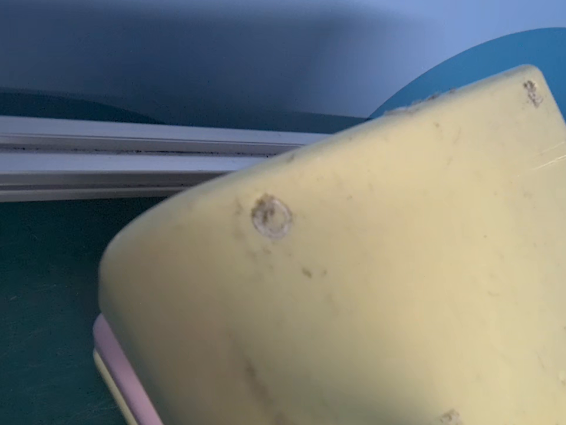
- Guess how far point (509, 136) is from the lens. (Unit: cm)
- Around 13.9 cm
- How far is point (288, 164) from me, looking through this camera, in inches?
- Around 3.6 in
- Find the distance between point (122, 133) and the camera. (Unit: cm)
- Around 23.4 cm
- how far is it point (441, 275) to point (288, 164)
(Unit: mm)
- Around 50 mm
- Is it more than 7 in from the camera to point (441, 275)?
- No
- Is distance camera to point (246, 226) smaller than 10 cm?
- Yes
